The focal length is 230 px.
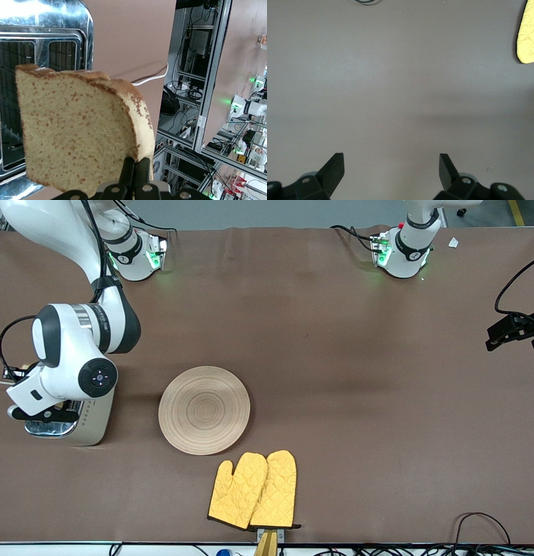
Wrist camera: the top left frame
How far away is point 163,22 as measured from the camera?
0.74m

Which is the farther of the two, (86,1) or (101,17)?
(101,17)

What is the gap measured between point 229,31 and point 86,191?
1396mm

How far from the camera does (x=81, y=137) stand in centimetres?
18.2

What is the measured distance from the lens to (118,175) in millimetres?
167

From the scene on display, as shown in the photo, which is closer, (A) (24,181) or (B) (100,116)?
(B) (100,116)

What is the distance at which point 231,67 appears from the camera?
161.5cm

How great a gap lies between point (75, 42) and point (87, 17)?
0.03 metres

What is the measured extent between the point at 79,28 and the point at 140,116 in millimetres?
170

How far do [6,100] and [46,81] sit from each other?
0.08 meters

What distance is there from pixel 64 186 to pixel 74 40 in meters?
0.16

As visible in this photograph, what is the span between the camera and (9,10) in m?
0.21

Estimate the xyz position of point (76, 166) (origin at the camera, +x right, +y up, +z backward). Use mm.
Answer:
(-46, -54, -193)

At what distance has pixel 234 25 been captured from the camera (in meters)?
1.39

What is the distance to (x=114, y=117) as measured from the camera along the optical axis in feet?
0.51

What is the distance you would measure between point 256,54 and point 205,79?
1256 mm

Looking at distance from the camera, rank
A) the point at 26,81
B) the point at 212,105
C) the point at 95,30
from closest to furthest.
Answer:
the point at 26,81, the point at 95,30, the point at 212,105

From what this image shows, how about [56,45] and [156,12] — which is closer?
[56,45]

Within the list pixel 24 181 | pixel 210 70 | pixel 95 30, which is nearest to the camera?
pixel 24 181

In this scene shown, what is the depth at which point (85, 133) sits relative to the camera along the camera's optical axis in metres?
0.18

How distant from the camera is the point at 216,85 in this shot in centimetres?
145.2

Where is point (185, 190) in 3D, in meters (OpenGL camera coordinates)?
(0.025, -0.044, -0.111)

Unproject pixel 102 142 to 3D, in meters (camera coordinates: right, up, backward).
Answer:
(-0.022, -0.030, -0.168)
